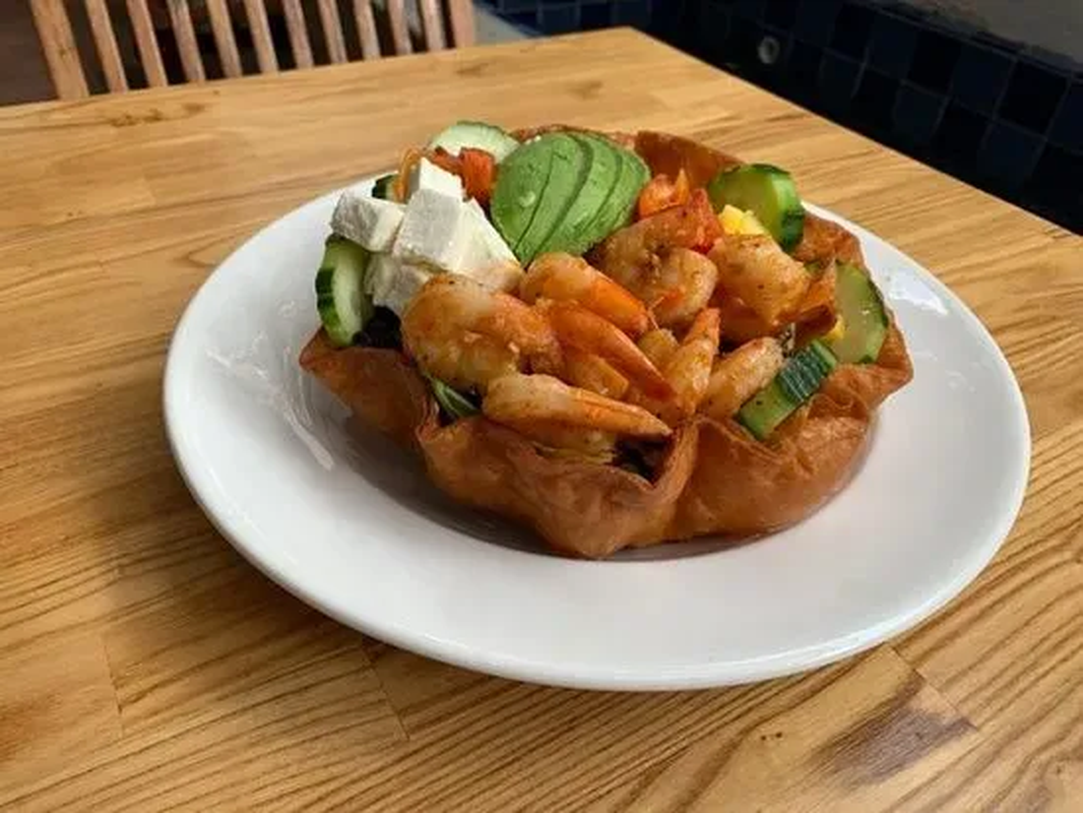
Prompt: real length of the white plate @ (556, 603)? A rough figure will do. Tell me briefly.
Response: It's about 11 inches long.

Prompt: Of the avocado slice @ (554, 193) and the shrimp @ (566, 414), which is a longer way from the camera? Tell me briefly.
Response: The more distant is the avocado slice.

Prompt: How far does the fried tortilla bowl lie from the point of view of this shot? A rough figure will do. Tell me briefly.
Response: It's roughly 20 inches from the lens.

